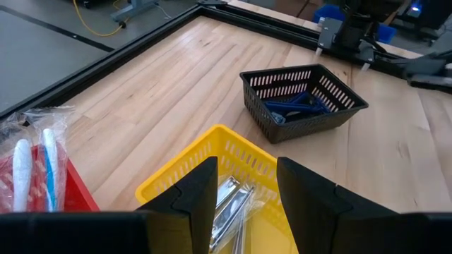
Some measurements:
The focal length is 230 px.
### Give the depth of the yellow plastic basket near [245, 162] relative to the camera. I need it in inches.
9.6

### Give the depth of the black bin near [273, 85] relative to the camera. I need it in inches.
14.3

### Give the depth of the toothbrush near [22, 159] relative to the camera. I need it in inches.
7.1

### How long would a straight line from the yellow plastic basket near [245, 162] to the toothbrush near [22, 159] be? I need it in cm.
19.2

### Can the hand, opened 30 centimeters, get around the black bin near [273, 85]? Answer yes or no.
Yes.

